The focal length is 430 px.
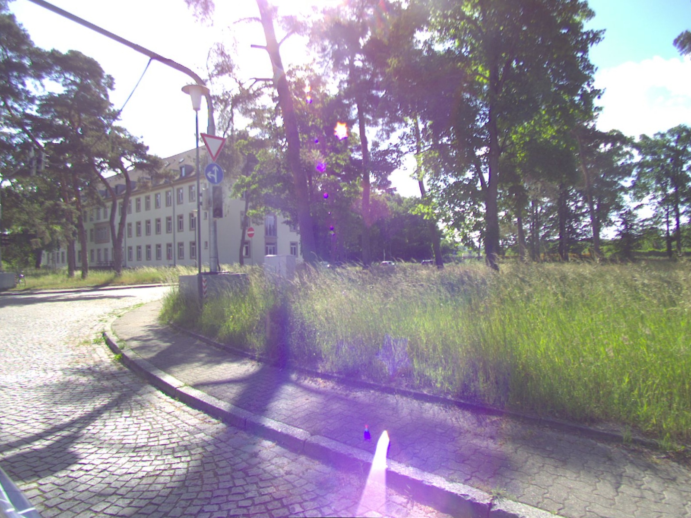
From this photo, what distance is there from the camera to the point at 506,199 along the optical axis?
20.9 m

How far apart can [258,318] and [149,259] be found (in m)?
59.6

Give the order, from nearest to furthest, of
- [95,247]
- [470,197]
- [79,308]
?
1. [79,308]
2. [470,197]
3. [95,247]

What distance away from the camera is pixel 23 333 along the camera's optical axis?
30.7ft

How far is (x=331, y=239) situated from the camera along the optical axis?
47779 mm

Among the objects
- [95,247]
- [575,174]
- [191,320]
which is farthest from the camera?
[95,247]

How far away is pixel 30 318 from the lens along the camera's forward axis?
39.3ft

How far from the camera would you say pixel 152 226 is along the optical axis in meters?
60.2

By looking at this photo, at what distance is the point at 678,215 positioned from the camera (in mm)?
80518

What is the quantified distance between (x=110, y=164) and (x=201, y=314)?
73.5 feet

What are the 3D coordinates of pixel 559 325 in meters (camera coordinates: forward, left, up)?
(4.31, -2.10, -0.64)

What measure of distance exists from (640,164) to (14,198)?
92.6 metres

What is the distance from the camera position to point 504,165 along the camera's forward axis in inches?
780

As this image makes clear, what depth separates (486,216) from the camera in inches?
850

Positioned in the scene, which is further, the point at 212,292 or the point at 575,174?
the point at 575,174

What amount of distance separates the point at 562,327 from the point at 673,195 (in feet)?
314

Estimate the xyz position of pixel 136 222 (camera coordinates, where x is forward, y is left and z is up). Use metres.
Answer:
(63.30, 31.10, 5.20)

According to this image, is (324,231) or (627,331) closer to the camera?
(627,331)

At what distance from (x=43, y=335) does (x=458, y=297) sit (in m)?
8.86

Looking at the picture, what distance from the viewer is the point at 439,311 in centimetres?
555

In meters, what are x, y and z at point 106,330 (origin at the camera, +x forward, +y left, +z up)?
(9.41, 5.28, -1.53)

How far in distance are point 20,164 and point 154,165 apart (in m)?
7.80

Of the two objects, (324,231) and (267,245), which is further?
(267,245)
